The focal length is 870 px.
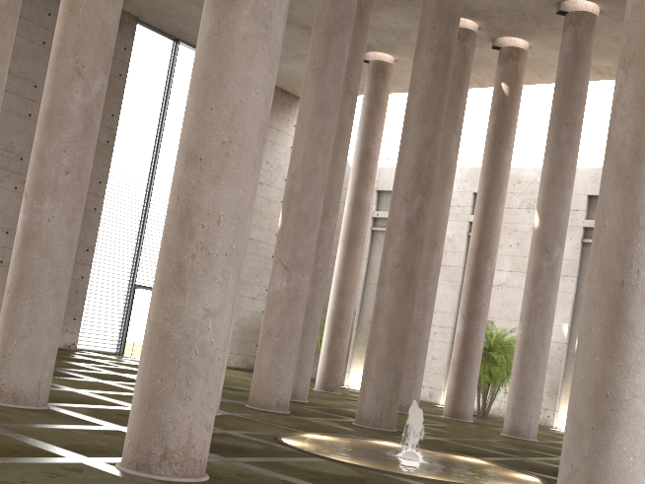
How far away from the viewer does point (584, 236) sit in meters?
27.3

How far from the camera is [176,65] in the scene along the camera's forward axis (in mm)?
29224

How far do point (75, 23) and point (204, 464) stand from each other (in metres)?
6.58

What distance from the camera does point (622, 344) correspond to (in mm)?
7974

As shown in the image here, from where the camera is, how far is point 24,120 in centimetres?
2510

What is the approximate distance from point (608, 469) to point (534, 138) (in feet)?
72.8

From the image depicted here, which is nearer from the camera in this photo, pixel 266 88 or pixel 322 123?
pixel 266 88

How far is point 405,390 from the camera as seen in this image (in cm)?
2231

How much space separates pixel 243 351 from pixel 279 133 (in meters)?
8.21

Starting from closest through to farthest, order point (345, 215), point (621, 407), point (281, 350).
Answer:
point (621, 407), point (281, 350), point (345, 215)

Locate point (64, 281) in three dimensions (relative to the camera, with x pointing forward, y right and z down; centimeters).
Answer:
(1180, -344, 53)

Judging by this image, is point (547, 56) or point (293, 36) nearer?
point (547, 56)

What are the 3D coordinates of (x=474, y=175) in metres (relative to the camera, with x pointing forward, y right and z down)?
(30.05, 5.25, -2.27)

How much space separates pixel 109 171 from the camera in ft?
90.9

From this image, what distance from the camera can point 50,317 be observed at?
1164 cm

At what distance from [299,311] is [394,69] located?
1370cm

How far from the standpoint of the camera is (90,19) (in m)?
12.0

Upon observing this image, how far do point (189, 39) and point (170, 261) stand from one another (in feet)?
72.9

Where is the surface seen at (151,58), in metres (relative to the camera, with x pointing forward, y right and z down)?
(28.45, -5.44, -5.83)

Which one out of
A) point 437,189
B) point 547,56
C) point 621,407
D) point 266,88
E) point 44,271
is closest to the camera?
point 621,407

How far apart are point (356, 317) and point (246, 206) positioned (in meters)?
24.0

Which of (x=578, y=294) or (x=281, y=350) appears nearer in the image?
(x=281, y=350)

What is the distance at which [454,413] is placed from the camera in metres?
23.0
